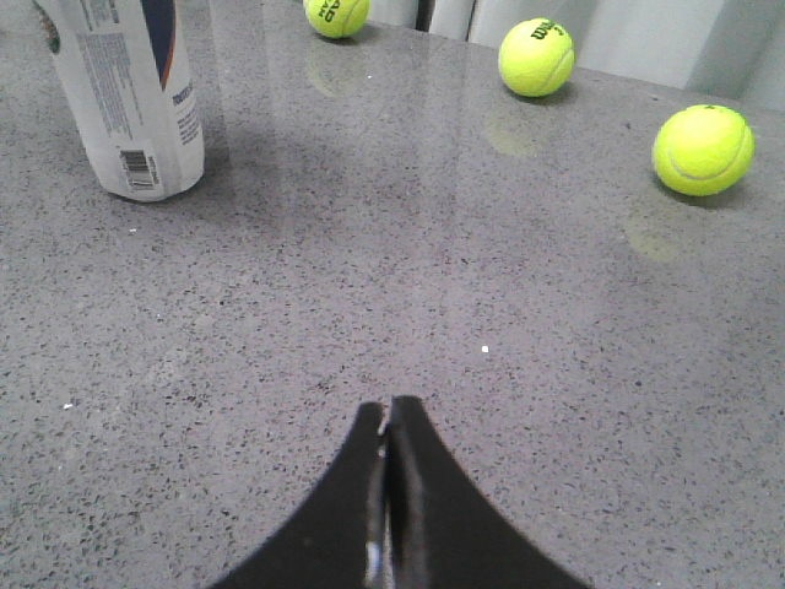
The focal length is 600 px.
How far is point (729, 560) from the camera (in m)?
0.256
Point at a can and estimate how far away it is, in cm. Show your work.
Position in the image: (130, 98)
Opposite edges: (70, 109), (190, 70)
Size in the image = sqrt((190 - 70)^2 + (109 - 70)^2) = 126 px
Physical size ≈ 7.3 cm
Distance = focal length * physical size / size in the image = 600 * 7.3 / 126 = 34.8 cm
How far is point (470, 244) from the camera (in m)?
0.400
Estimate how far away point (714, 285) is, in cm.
39.0
